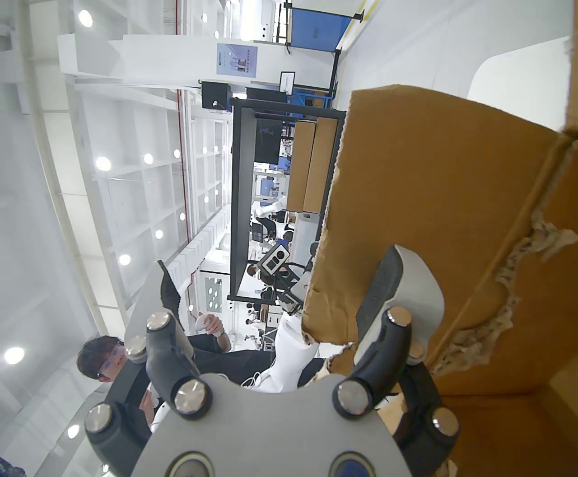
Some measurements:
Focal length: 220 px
Which would the camera see as farther away: point (494, 73) or point (305, 182)? Tell me briefly.
Probably point (305, 182).

what depth is point (488, 72) at
Answer in a sentence.
It's about 12.0 in away.

Point (300, 180) from point (398, 315), distance? Tell me briefly.
Straight line: 28.1 in.

Need to know if point (398, 315) is further from the camera than point (235, 182). Write 1 for yes and 0 for no.
0

What distance separates point (300, 180) from the camera? Answer in a sentence.
It's about 29.5 in away.

Along the viewing direction, how far away is point (391, 355)? Tell me briefly.
Maybe 2.5 in.

Next, the distance between point (488, 72) and point (235, 182). Answer in a sentence.
That's roughly 25.6 in.

